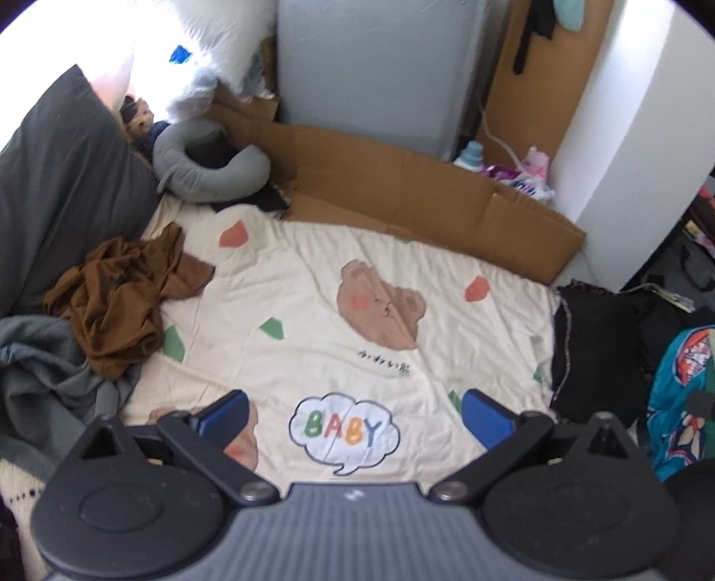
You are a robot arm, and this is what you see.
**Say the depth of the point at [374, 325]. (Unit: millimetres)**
678

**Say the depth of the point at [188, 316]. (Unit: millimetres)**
639

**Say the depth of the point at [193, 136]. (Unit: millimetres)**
702

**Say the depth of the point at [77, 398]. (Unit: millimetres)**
449

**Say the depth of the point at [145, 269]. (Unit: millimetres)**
641

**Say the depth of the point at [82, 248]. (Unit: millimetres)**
530

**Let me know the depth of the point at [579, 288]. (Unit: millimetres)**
687

